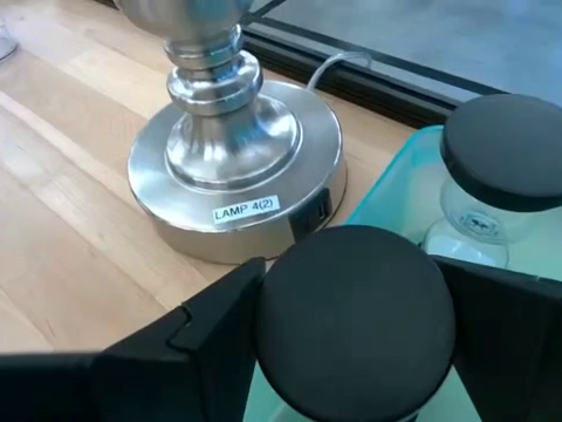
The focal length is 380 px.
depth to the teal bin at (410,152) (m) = 0.17
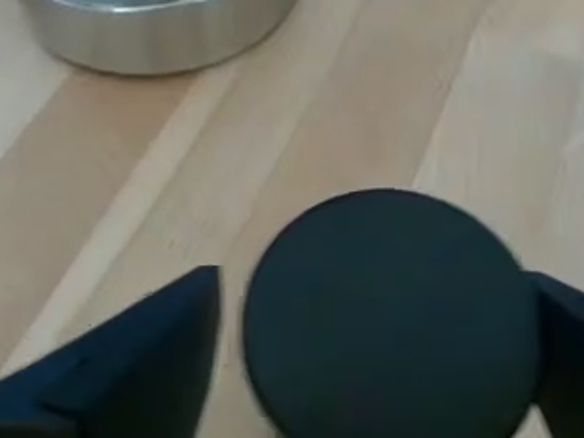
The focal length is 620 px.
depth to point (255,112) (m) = 0.24
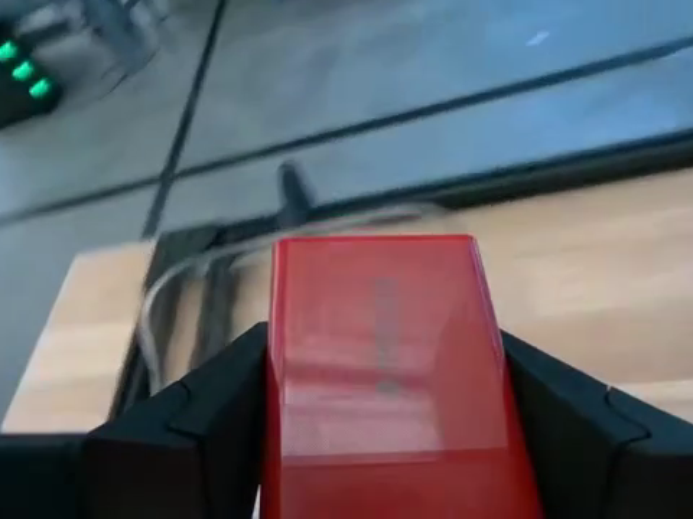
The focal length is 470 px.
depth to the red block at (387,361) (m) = 0.09
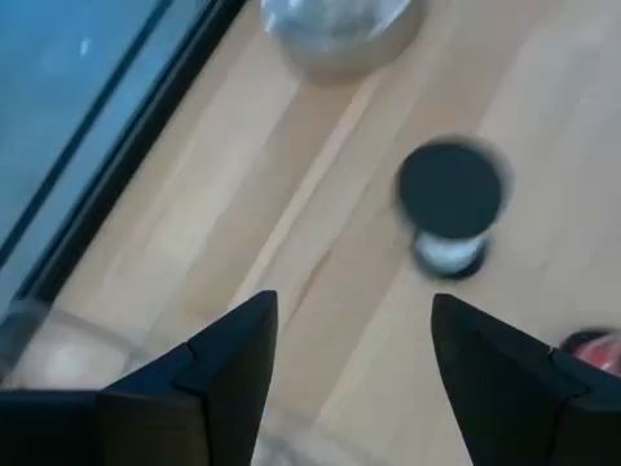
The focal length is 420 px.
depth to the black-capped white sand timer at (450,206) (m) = 0.17
